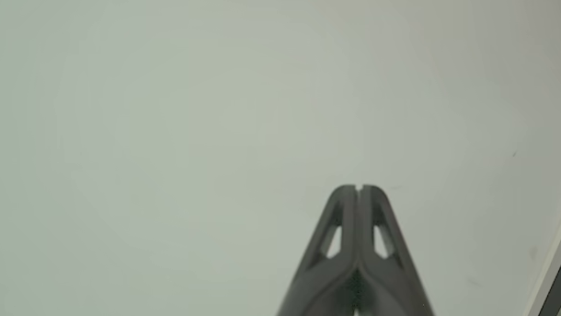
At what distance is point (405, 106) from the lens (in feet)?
2.064

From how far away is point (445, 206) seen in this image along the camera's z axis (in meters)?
0.698

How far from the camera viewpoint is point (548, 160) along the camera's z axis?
0.638 meters

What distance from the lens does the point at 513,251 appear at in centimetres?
72.6

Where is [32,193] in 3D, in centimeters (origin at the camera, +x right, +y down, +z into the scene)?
(-38.4, 5.7, 77.8)

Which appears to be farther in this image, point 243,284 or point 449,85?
point 243,284

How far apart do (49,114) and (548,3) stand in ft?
2.318

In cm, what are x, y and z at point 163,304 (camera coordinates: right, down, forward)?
(-21.3, 27.1, 87.1)

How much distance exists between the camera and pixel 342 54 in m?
0.608

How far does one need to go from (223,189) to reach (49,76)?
28.0 cm

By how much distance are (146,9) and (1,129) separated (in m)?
0.297

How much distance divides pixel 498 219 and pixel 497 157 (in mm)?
121

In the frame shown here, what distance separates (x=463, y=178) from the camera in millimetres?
670

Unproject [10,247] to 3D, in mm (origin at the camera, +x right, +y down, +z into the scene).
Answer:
(-450, 152, 836)

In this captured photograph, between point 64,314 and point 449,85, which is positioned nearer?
point 449,85

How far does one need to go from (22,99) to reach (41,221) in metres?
0.213

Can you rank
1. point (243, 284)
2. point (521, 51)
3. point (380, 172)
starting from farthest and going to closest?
1. point (243, 284)
2. point (380, 172)
3. point (521, 51)

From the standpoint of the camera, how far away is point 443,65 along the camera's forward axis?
593mm

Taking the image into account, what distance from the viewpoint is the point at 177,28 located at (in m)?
0.622

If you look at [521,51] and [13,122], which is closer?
[521,51]

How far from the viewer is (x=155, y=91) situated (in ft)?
2.197

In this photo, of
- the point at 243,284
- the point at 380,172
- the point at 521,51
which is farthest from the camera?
the point at 243,284

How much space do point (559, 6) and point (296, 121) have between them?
1.279 feet
